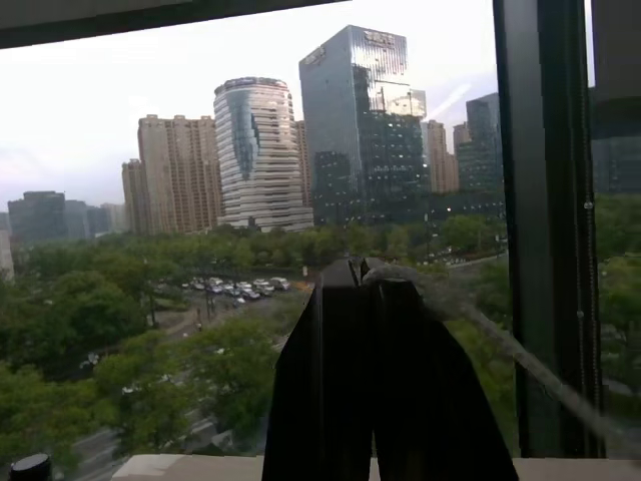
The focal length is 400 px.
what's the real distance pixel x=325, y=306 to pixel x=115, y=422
40.1 inches
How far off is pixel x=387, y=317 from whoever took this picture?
2.8 inches
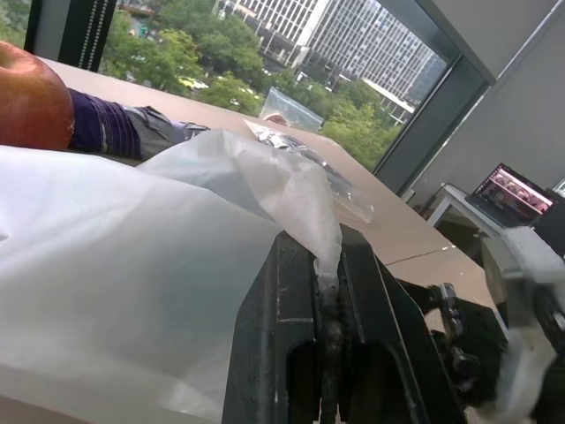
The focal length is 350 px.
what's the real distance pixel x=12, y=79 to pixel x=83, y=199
6.0 inches
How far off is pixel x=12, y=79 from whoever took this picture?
7.5 inches
